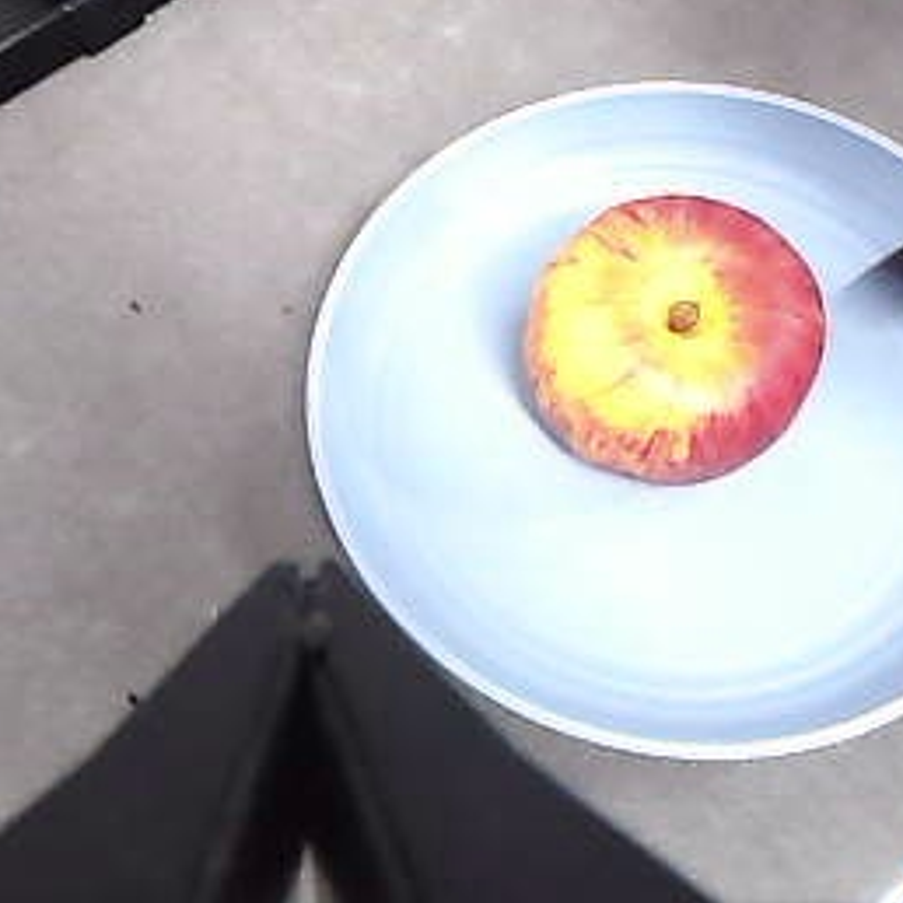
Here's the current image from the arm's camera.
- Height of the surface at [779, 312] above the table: 4.2cm.
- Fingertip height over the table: 29.7cm.
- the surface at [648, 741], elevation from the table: 1.5cm.
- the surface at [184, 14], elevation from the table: 0.0cm.
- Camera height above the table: 41.9cm.
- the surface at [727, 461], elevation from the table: 2.1cm.
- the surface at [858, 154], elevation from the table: 1.9cm.
